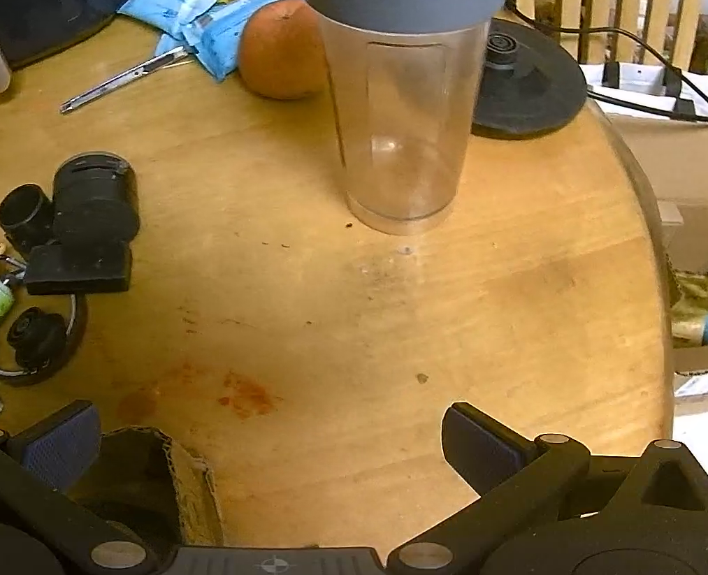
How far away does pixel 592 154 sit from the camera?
1.169ft

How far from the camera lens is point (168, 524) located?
0.741ft

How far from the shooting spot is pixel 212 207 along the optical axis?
341mm

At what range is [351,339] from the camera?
0.290 meters

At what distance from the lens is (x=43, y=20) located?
41.7 centimetres

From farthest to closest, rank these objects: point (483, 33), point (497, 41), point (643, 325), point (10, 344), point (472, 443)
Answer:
1. point (497, 41)
2. point (643, 325)
3. point (10, 344)
4. point (483, 33)
5. point (472, 443)

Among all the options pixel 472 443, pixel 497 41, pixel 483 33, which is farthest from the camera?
pixel 497 41

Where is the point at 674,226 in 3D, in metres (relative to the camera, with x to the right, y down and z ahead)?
(0.342, -0.061, 0.476)

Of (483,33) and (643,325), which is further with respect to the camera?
(643,325)

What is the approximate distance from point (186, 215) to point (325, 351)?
0.452 ft

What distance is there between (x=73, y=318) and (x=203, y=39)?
10.57 inches

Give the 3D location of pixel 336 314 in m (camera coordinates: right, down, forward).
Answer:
(-0.010, 0.015, 0.298)

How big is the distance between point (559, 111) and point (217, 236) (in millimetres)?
265

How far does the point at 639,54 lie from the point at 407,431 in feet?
1.900

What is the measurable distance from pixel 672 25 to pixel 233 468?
2.351 feet

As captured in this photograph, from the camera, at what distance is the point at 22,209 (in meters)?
0.299

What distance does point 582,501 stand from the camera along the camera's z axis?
3.40 inches

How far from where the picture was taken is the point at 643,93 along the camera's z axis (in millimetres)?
566

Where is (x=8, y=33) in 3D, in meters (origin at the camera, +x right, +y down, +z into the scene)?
(-0.344, -0.265, 0.403)

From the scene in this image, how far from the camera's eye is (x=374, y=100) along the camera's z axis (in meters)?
0.234

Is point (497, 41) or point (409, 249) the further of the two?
point (497, 41)

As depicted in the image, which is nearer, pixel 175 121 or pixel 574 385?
pixel 574 385

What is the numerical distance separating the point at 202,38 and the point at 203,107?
0.241ft
